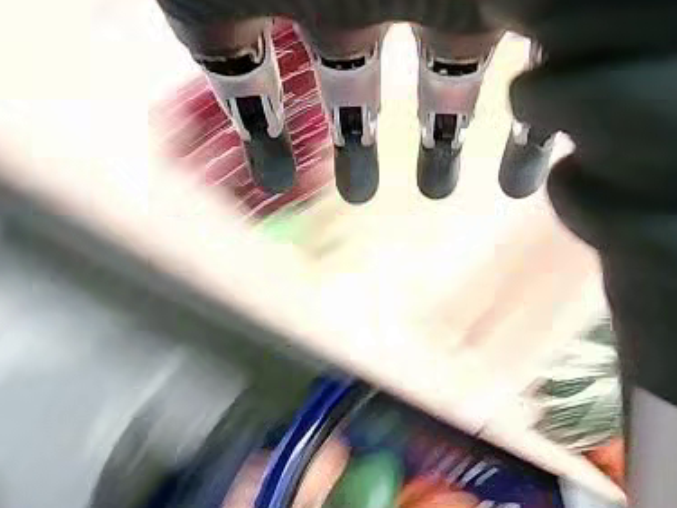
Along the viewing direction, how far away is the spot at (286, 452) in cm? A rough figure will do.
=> 42 centimetres or so.
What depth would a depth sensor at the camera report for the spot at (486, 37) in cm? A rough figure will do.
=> 12 centimetres from the camera.
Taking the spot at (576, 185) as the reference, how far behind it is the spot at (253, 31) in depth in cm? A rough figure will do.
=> It's 6 centimetres farther away.
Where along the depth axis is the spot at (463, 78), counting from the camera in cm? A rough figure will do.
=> I'd estimate 14 centimetres.
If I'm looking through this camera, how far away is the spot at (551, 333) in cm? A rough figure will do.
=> It's roughly 44 centimetres from the lens.
